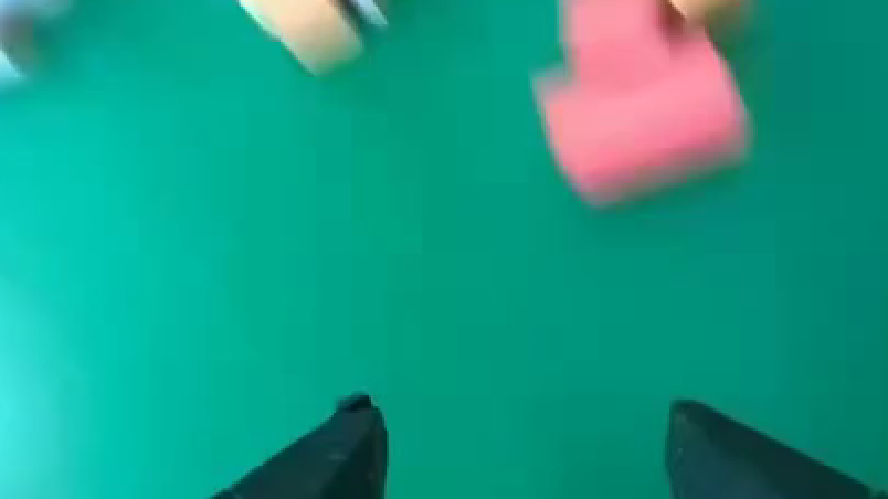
Question: As pictured, are the gripper fingers to the right or the left of the red block at (x=641, y=133)?
Answer: left

Question: Looking at this image, if the gripper moves 10 inches forward, will the fingertips travel beyond the red block at (x=641, y=133)? Return a boolean.
Answer: True

